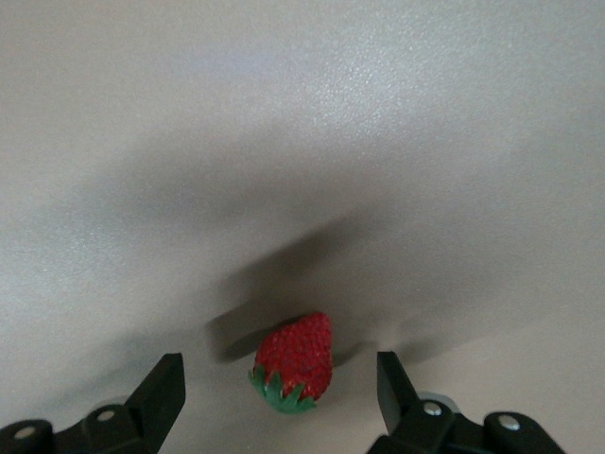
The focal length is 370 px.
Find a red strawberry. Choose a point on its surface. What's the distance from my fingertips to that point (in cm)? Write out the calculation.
Where the fingertips would meet: pixel (280, 361), depth ≈ 16.4 cm
Red strawberry: pixel (290, 374), depth ≈ 13.8 cm
Forward = object depth - fingertip depth = 13.8 - 16.4 = -2.6 cm
Right of the fingertips ≈ 0.5 cm
Down from the fingertips ≈ -0.5 cm
Distance = √(forward² + right² + down²) = √((-2.6)² + 0.5² + (-0.5)²) = 2.7 cm
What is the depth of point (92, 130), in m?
0.14
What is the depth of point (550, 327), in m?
0.16
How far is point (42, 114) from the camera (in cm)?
14.0
